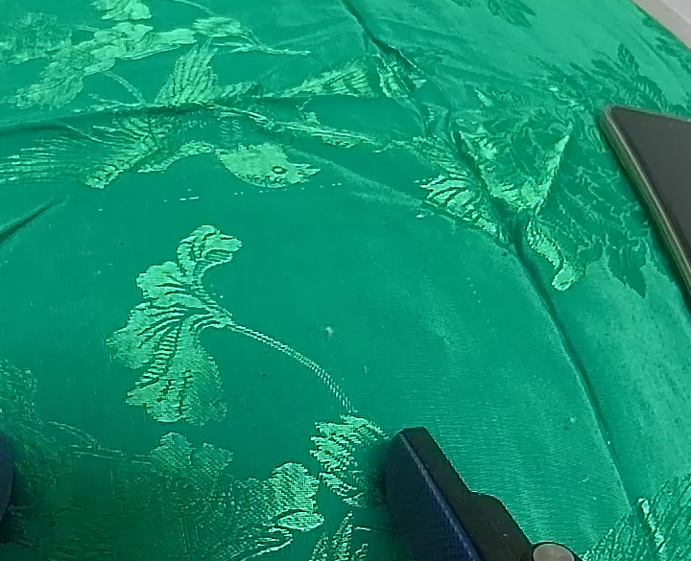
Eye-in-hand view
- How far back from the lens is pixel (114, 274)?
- 14.0 centimetres
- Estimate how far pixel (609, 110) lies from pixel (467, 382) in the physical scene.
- 15.4 centimetres
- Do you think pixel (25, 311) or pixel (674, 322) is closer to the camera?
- Pixel (25, 311)
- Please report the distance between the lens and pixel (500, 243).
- 17.4 centimetres
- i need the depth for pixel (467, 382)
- 14.2 centimetres
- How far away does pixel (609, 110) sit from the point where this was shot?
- 22.9 centimetres
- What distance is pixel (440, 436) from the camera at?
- 13.2 centimetres
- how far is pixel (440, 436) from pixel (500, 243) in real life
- 6.7 centimetres
